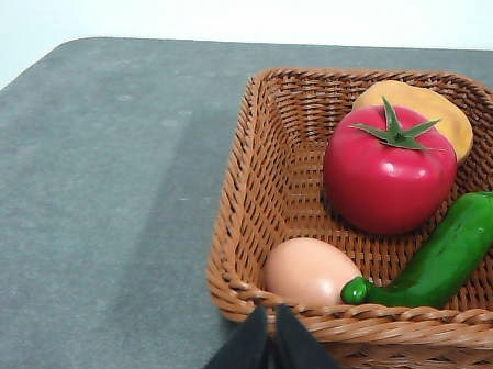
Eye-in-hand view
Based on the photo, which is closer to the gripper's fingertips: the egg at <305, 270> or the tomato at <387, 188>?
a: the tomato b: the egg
b
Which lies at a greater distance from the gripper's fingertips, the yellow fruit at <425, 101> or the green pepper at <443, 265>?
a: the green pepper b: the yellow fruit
b
